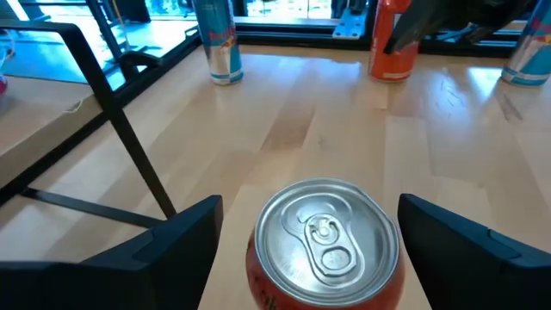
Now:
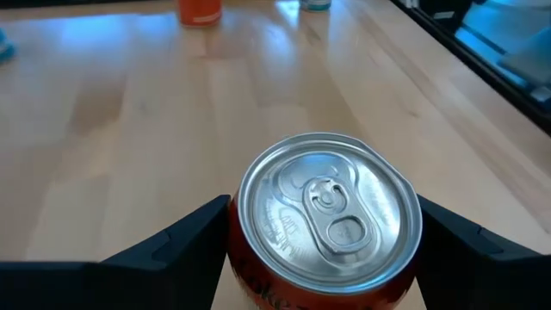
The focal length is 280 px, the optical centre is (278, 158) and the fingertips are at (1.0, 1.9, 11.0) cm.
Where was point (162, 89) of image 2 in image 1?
[341, 131]
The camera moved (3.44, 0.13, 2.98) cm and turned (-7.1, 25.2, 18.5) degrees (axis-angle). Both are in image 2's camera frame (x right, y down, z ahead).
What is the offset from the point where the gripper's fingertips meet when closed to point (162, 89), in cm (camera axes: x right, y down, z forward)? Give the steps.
Match in image 1: (341, 131)
Lens distortion: small
Corrected for the turn = (341, 131) rotated by (7.1, -25.2, -18.5) degrees = (200, 96)
Parallax in x = 200 - 162 = 38 px
Pixels from centre = 200 - 278 = -78 px
Depth = (focal length * move right - pixels from centre * move ahead) / parallax = (280 * 3.44 - (-78) * 2.98) / 38 = (963.2 - (-232.44)) / 38 = 1195.64 / 38 = 31.5 cm
Right of the camera = (x - centre x) * depth / focal length = (162 - 278) * 31.5 / 280 = -13.1 cm
Down from the camera = (y - centre y) * depth / focal length = (89 - 158) * 31.5 / 280 = -7.8 cm
From the fingertips = (right, down, depth) - fingertips = (-13.1, -7.8, 31.5) - (1.0, 1.9, 11.0) = (-14.1, -9.7, 20.5) cm
Is that point where the fingertips would close? no
